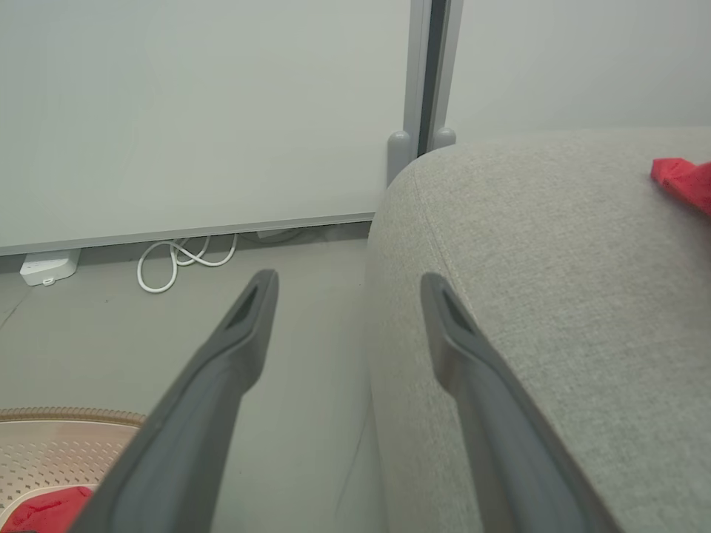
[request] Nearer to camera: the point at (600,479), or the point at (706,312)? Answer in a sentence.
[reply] Between the point at (600,479) and the point at (706,312), the lens is nearest to the point at (600,479).
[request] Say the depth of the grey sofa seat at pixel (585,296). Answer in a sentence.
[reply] The camera depth at the grey sofa seat at pixel (585,296) is 176 millimeters.
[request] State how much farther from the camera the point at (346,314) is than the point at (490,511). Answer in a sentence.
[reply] With the point at (490,511) set to zero depth, the point at (346,314) sits at 580 millimeters.
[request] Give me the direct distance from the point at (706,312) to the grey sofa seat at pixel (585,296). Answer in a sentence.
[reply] The vector from the point at (706,312) to the grey sofa seat at pixel (585,296) has a length of 49 millimeters.
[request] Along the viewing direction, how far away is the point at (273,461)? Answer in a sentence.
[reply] The distance between the lens and the point at (273,461) is 462 millimeters.
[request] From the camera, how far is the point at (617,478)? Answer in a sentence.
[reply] In this image, the depth of the point at (617,478) is roughly 123 millimeters.
